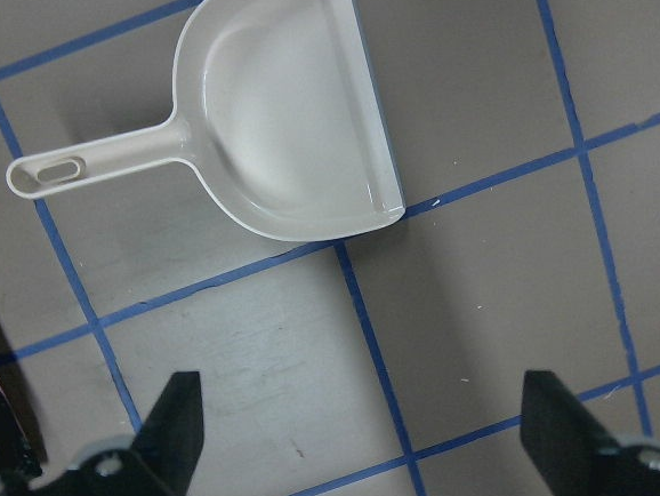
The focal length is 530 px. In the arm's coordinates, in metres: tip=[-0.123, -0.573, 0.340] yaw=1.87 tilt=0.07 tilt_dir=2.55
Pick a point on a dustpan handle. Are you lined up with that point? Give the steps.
Dustpan handle: at (42, 174)
Going straight down, the gripper lands at: (325, 236)
Gap right in the picture: about -0.210 m
Gap up in the picture: about 0.058 m
Picture right, in the arm's axes = (cos(yaw), sin(yaw)) = (cos(1.87), sin(1.87)) = (-0.295, 0.956)
Picture up, in the arm's axes = (-sin(yaw), cos(yaw)) = (-0.956, -0.295)
Move = gap right * picture right + gap up * picture up = -0.210 * (-0.295, 0.956) + 0.058 * (-0.956, -0.295) = (0.007, -0.218) m
Goal = tip + move = (-0.123, -0.573) + (0.007, -0.218) = (-0.116, -0.791) m
Distance to move = sqrt(0.007^2 + (-0.218)^2) = 0.218 m
Lined up (within 0.02 m)? 0.218 >= 0.02, so no
